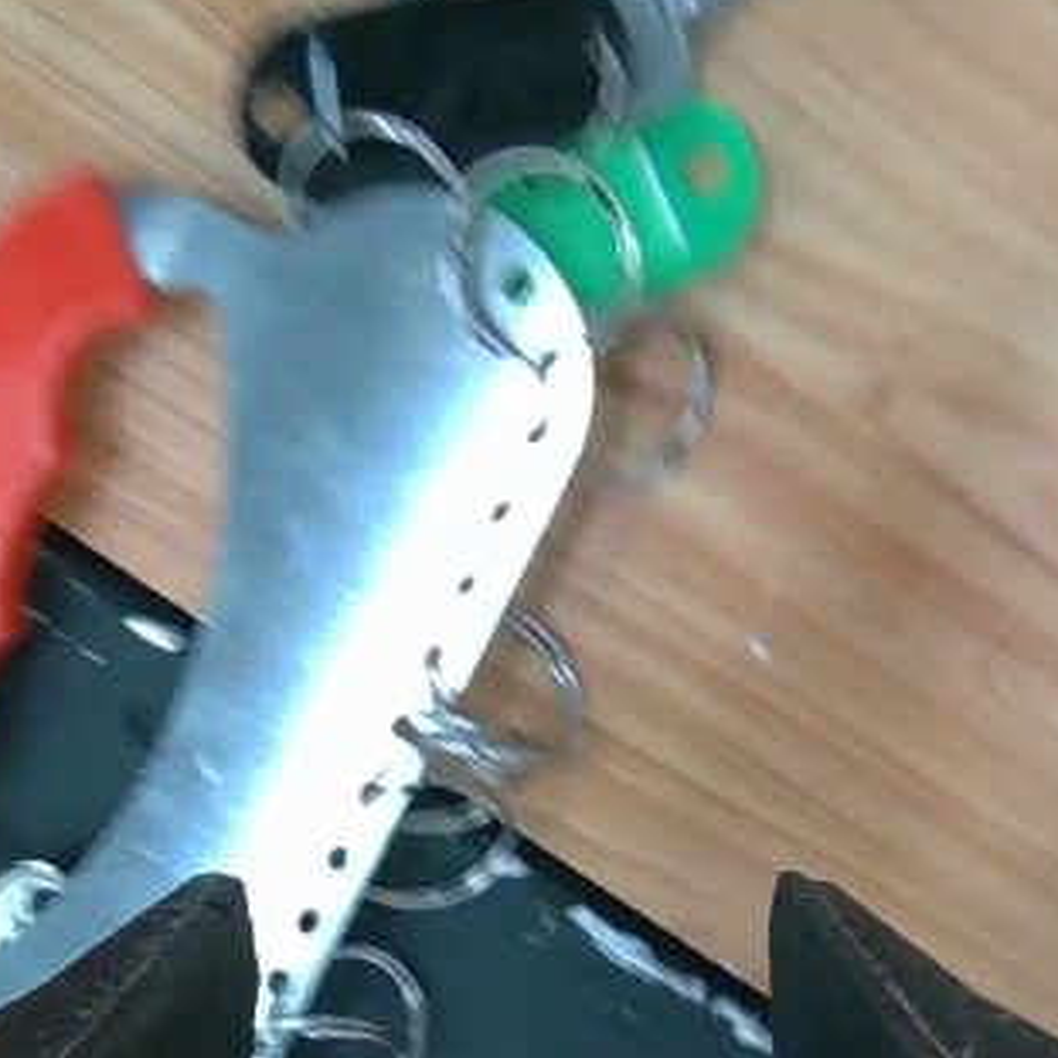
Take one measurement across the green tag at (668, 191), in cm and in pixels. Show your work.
True span ≈ 2.7 cm
Opposite edges: (557, 264), (751, 137)
Span in the image = sqrt((751 - 557)^2 + (264 - 137)^2) = 232 px
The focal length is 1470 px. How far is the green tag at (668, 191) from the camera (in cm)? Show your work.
Distance = focal length * true span / span in the image = 1470 * 2.7 / 232 = 17.1 cm
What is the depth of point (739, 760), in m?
0.193
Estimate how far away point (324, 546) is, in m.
0.184
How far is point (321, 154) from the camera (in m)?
0.177
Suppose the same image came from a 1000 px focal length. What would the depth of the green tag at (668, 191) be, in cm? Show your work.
Distance = focal length * true span / span in the image = 1000 * 2.7 / 232 = 11.6 cm
